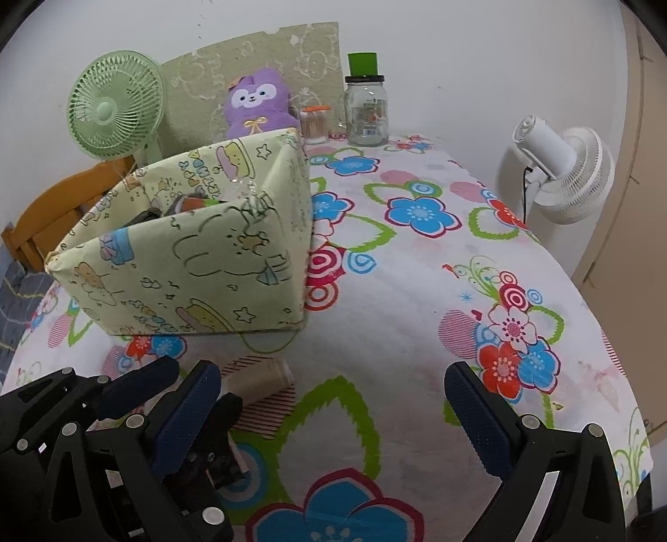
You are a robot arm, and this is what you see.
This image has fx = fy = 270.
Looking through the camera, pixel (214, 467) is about 10 centimetres away.
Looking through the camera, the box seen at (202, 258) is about 13 centimetres away.
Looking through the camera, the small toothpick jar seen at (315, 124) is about 49 centimetres away.
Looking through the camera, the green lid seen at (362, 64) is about 37 centimetres away.
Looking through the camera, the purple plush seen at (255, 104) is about 43 centimetres away.
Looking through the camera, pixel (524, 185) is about 51 centimetres away.
